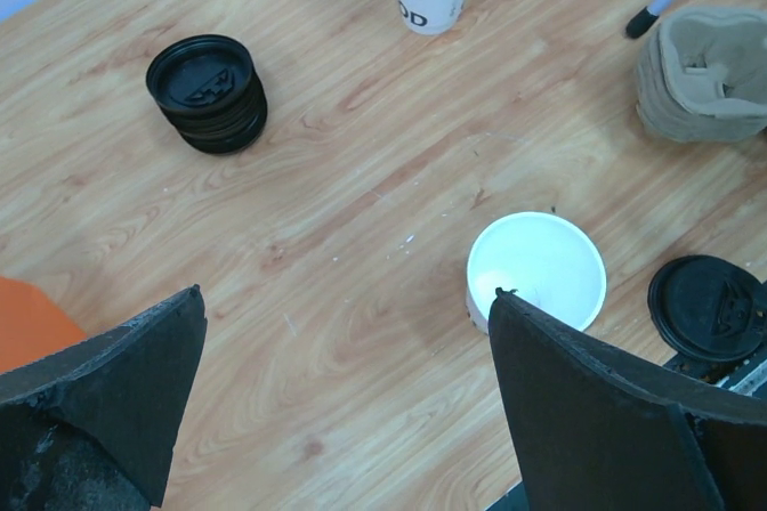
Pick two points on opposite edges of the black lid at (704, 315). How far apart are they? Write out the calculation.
Real size: about 8.5 cm
Endpoints: (688, 355), (727, 262)
Size in pixels = sqrt((727 - 688)^2 + (355 - 262)^2) = 101 px
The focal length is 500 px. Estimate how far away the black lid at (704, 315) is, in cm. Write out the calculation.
Depth = focal length * real size / size in pixels = 500 * 8.5 / 101 = 42.1 cm
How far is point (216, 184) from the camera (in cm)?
48.2
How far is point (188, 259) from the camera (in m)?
0.462
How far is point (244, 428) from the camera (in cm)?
41.4
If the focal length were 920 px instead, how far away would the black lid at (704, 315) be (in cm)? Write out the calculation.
Depth = focal length * real size / size in pixels = 920 * 8.5 / 101 = 77.4 cm
